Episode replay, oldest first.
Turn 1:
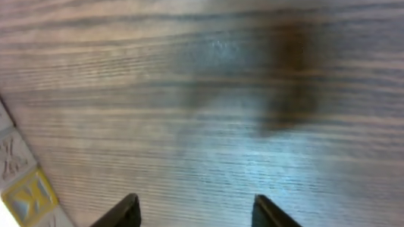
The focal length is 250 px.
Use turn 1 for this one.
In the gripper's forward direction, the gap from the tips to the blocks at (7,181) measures 1.7 inches.
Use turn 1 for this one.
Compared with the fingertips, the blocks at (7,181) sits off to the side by 4.4 inches left.
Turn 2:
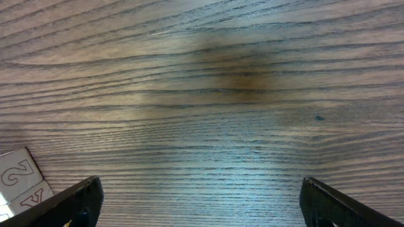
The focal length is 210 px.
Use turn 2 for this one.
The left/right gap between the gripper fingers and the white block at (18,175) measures 5.3 inches left.
